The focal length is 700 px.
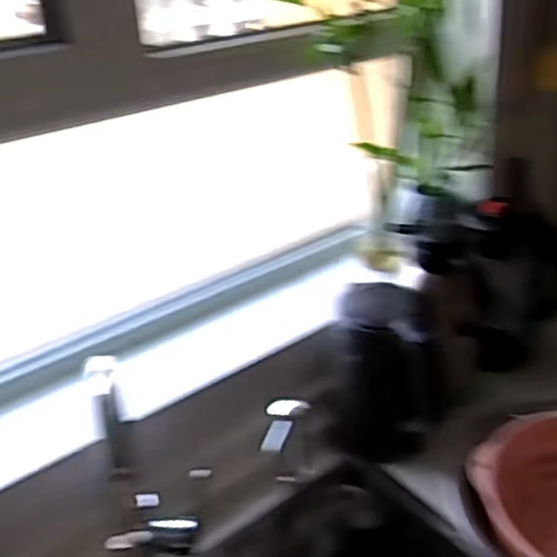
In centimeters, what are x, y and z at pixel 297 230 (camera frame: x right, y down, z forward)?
(3.3, -8.4, 122.6)

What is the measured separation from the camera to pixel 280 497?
1023 millimetres

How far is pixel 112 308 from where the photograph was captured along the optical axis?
1.172m

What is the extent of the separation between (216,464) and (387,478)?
0.238 m

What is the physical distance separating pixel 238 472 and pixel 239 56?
1.957 feet

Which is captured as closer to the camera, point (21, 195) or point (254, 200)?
point (21, 195)

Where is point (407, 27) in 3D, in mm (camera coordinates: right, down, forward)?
(194, -379, 1022)

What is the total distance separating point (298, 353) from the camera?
103.8 centimetres

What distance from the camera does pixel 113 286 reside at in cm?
116.9

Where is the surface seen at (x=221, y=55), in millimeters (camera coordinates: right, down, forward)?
(-84, -328, 1022)

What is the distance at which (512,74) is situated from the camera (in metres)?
1.301

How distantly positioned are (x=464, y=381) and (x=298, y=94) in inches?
20.50

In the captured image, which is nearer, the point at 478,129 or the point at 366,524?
the point at 366,524

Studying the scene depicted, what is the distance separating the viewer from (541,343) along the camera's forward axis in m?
1.162

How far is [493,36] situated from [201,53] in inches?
18.50

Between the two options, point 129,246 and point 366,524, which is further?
point 129,246

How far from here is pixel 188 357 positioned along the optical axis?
3.381 ft

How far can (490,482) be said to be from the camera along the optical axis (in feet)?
2.722

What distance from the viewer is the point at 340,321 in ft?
3.298

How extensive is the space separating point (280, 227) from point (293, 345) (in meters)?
0.262

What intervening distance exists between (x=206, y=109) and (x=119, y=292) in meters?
0.326
